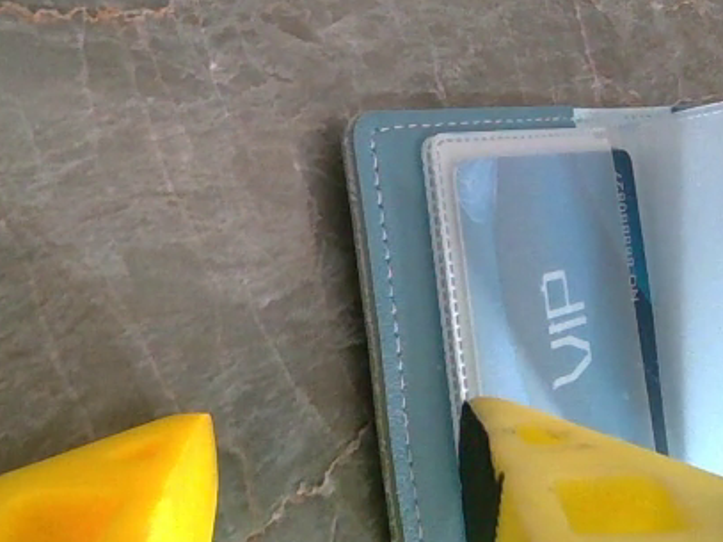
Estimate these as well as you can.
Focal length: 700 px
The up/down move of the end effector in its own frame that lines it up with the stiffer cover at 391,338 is 0.2 centimetres up.
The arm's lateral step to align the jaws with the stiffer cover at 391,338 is 0.7 centimetres right.
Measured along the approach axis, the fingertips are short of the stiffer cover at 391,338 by 1.9 centimetres.
